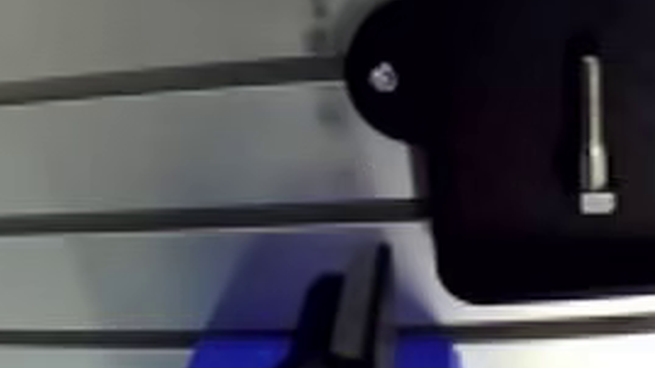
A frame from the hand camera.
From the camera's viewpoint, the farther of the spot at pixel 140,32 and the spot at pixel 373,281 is the spot at pixel 140,32.
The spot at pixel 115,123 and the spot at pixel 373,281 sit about 17.3 centimeters from each other.
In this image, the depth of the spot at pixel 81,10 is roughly 28.6 centimeters.
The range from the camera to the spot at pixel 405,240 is 30.8 centimeters.
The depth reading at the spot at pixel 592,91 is 26.0 centimeters.
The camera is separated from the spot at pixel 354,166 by 29.7 centimeters.
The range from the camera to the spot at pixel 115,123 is 30.2 centimeters.
